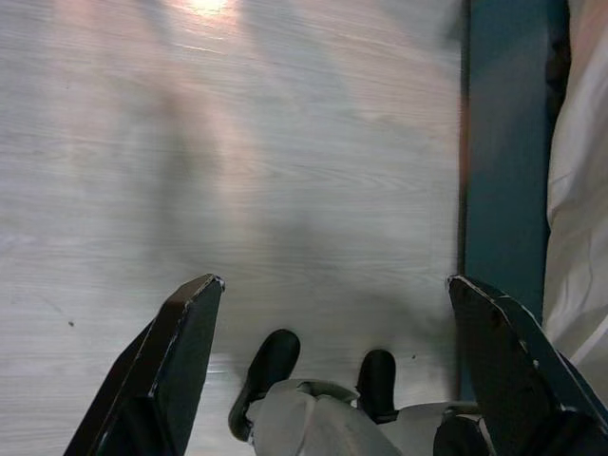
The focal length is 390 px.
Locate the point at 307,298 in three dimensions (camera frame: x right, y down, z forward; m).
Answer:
(0.000, 0.131, 0.687)

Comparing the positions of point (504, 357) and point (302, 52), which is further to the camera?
point (302, 52)

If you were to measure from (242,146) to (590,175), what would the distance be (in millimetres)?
518

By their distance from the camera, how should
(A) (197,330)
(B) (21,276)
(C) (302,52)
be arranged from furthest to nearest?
(C) (302,52) > (B) (21,276) > (A) (197,330)

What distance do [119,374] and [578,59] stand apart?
2.159 ft

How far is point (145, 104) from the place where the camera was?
0.633m

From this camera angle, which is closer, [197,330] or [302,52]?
[197,330]

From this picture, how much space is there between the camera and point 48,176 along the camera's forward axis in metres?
0.583

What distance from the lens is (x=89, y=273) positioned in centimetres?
60.7

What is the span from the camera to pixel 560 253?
0.522m

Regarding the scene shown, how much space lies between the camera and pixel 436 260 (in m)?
0.775

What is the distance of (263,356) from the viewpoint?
2.125 ft

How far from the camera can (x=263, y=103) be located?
0.696 meters

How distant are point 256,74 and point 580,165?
529 millimetres

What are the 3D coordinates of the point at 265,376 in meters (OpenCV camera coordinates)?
(-0.068, 0.248, 0.628)

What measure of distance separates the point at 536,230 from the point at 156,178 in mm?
597

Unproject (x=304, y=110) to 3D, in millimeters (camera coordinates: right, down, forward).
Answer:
(-5, -212, 718)

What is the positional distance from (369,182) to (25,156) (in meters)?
0.568

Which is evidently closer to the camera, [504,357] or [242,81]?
[504,357]

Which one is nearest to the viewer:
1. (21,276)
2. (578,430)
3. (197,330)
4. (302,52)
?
(578,430)

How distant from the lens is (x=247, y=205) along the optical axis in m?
0.670

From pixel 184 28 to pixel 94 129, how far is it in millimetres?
233

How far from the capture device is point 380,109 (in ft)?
2.524
